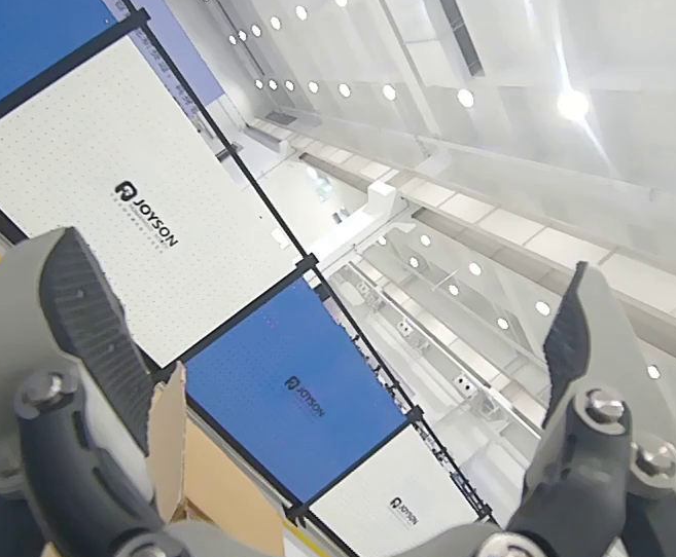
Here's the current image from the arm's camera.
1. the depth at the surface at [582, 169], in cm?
Roughly 1052.7 centimetres
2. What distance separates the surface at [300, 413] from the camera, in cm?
Roughly 322.9 centimetres
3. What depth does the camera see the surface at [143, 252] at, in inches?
Roughly 97.6 inches
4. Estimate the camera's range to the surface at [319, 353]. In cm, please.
Roughly 311.9 centimetres
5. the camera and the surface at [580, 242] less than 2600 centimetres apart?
Yes
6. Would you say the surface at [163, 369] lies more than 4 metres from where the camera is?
No
